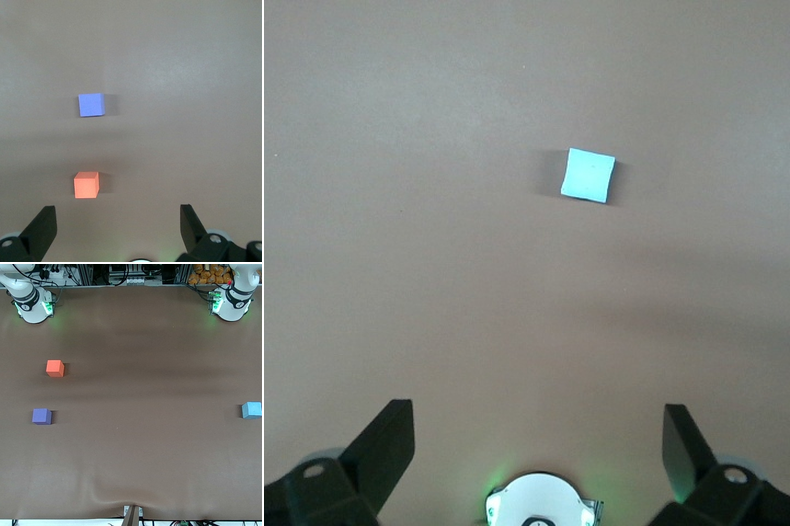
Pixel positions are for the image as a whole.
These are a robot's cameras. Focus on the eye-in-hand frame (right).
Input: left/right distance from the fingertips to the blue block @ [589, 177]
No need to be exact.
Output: Roughly 41 mm to the right for the blue block @ [589, 177].
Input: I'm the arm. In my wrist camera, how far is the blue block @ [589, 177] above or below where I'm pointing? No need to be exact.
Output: Go 146 mm up.
